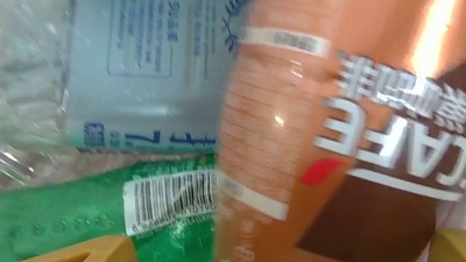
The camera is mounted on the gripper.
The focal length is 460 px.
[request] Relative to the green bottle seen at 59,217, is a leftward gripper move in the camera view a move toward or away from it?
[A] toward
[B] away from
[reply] [A] toward
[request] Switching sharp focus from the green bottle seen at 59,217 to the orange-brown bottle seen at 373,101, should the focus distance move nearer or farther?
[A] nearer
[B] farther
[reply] [A] nearer
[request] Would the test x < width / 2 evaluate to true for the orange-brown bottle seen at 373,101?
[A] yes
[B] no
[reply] [B] no
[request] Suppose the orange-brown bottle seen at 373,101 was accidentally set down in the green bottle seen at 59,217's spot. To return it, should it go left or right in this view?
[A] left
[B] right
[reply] [B] right
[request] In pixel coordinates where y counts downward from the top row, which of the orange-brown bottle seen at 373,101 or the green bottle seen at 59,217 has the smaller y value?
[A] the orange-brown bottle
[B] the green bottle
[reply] [A] the orange-brown bottle
